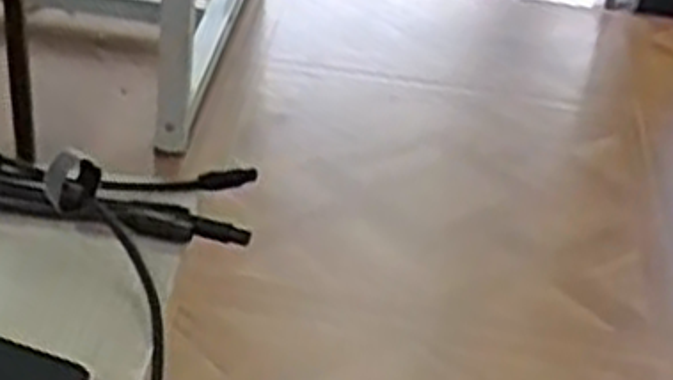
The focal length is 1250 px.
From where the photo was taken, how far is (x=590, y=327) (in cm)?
183.5

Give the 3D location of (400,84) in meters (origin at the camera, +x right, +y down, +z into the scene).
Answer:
(0.117, -0.195, 2.348)

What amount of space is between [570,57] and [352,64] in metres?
0.542

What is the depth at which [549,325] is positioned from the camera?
1.831 m

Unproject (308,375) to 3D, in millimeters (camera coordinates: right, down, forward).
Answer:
(-37, 244, 1636)

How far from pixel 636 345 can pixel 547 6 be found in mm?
1248

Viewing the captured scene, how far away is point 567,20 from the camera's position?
2.863m

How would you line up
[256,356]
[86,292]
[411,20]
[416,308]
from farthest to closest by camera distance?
[411,20] → [416,308] → [256,356] → [86,292]

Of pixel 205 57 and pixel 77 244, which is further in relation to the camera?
pixel 205 57

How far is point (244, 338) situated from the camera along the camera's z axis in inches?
65.94

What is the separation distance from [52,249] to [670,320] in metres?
1.449

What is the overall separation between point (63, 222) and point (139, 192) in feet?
0.144

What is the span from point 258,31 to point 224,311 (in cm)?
82.6

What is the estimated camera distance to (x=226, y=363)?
163.4cm

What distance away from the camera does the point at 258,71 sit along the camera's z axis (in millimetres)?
2240

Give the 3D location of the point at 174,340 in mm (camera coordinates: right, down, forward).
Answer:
(-212, 197, 1621)

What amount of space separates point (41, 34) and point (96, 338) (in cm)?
168.2

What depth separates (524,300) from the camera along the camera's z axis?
6.120ft

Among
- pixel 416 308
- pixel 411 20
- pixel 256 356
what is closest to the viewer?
pixel 256 356

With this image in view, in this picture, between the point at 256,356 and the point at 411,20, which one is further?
the point at 411,20

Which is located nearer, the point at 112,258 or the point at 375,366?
the point at 112,258

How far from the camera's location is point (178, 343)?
161.8 centimetres

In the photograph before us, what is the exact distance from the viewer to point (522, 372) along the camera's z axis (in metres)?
1.724
